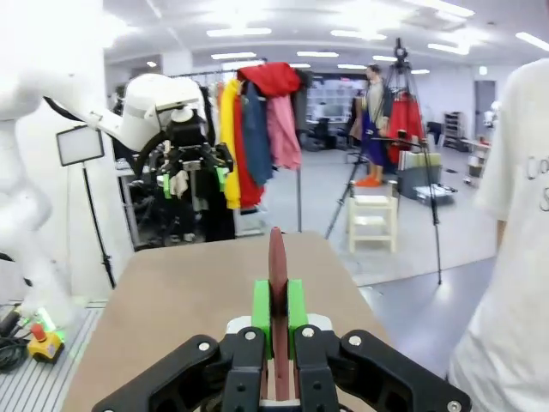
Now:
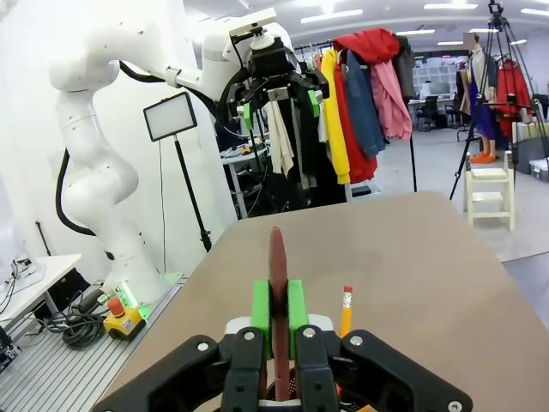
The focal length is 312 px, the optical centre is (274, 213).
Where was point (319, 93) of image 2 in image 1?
[226, 170]
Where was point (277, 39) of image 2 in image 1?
[194, 111]
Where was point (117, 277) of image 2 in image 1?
[35, 302]
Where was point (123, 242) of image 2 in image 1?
[39, 269]
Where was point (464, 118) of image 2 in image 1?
[354, 141]
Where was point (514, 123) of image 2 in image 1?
[402, 151]
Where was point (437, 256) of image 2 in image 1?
[313, 293]
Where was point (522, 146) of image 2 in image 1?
[409, 174]
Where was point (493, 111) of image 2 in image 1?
[383, 138]
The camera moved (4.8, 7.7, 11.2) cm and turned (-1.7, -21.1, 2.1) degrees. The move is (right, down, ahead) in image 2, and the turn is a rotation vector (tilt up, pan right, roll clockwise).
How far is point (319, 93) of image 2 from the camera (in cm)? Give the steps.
In image 1: (226, 170)
Lens distortion: too large to triangulate
Depth: about 41.6 cm
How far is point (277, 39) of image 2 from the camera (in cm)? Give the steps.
In image 1: (194, 111)
Lens distortion: too large to triangulate
Depth: about 44.3 cm
